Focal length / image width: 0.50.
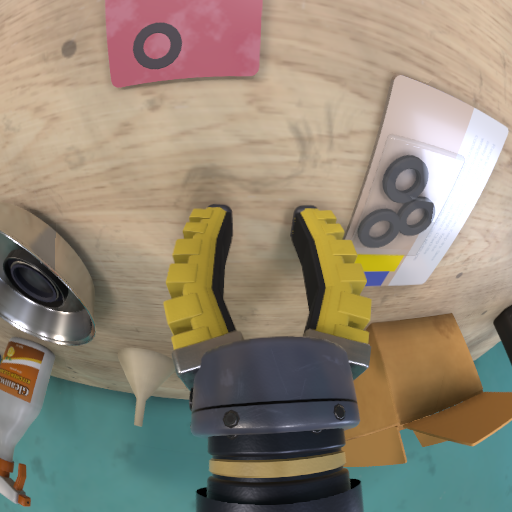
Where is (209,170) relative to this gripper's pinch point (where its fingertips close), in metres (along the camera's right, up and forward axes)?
(-0.027, 0.036, 0.001)

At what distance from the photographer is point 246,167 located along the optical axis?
0.123m

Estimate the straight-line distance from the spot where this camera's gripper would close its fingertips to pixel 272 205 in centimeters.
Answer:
2.8

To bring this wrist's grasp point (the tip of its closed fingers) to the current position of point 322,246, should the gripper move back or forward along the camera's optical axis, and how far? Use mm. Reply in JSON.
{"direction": "back", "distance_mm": 18}

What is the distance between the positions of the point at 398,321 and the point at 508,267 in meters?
0.163

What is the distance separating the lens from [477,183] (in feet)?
0.403

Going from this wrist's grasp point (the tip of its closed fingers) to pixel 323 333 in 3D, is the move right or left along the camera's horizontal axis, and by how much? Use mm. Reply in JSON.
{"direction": "right", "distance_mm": 17}

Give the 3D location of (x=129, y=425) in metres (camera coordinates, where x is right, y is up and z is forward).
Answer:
(-0.260, -0.349, 0.400)

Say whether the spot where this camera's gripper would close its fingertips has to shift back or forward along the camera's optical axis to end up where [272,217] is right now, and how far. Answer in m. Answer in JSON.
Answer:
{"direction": "forward", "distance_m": 0.024}

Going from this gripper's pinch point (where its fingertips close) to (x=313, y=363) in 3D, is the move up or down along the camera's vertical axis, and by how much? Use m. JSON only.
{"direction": "down", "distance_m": 0.033}

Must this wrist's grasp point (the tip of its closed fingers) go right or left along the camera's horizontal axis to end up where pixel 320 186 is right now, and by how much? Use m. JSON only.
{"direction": "right", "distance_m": 0.031}

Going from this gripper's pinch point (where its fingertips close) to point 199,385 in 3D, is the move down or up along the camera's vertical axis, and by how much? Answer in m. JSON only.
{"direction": "down", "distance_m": 0.042}

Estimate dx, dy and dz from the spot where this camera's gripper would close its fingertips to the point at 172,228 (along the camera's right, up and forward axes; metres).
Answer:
(-0.054, 0.009, 0.026)

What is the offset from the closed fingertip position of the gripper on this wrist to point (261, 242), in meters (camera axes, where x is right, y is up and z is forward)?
(0.000, 0.001, 0.037)

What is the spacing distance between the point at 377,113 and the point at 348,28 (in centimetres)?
4.4

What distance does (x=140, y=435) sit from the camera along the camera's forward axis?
0.390 m

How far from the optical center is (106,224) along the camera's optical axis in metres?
0.142

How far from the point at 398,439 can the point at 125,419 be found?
1.643ft

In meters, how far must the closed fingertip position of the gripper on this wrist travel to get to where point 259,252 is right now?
0.044

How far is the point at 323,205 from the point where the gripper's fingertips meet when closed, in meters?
0.045
